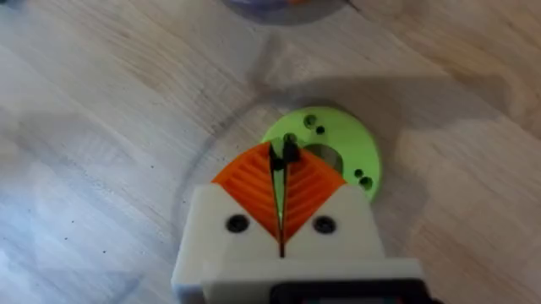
Find the depth of the lime-green disc seen at (339,152). In cm, please.
Estimated at 21.4 cm.

Estimate depth: the point at (269,209). In cm, please.
Somewhere near 15.4 cm.

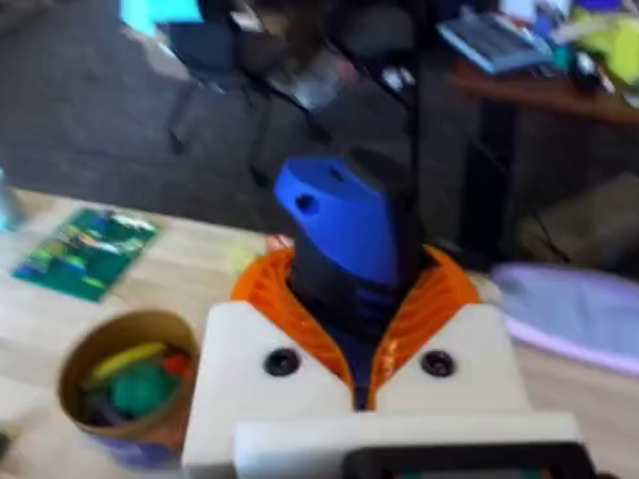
Find the depth of the point at (128,190). In cm, please.
Estimated at 245.4 cm.

Estimate depth: the point at (529,129). In cm, please.
Somewhere near 255.6 cm.

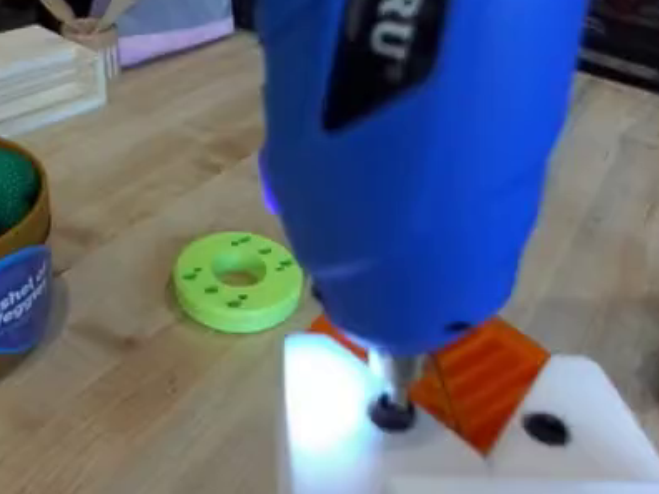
Find the depth of the point at (22,258). In cm, please.
Estimated at 30.1 cm.

Estimate depth: the point at (525,110). In cm, please.
Somewhere near 7.7 cm.

